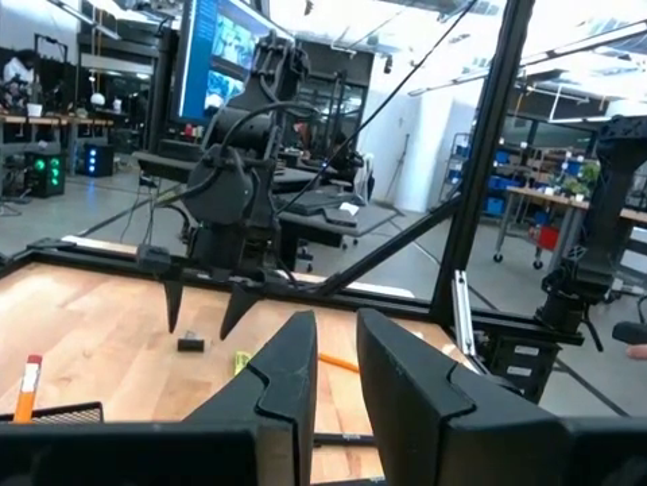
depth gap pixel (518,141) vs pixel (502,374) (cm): 454
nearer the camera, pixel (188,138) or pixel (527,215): pixel (188,138)
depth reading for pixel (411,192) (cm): 523
